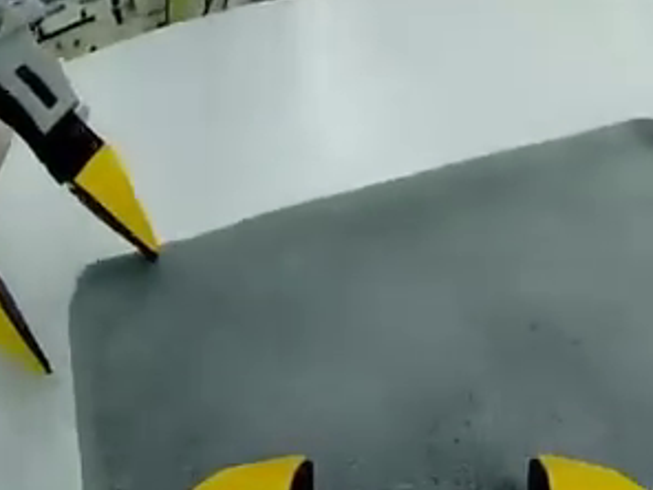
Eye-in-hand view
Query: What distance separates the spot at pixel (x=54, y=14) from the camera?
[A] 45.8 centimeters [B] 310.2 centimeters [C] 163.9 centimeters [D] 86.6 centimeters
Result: [B] 310.2 centimeters
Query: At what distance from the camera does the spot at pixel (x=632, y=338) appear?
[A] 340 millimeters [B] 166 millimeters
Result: [B] 166 millimeters
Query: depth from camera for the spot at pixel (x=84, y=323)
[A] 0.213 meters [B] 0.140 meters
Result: [A] 0.213 meters
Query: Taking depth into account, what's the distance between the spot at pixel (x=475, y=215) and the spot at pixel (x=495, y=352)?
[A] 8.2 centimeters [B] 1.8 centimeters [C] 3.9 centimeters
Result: [A] 8.2 centimeters
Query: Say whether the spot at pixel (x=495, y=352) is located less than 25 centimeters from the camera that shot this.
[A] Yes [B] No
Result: [A] Yes
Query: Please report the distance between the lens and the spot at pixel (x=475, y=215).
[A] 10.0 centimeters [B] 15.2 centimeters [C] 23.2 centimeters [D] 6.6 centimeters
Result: [C] 23.2 centimeters
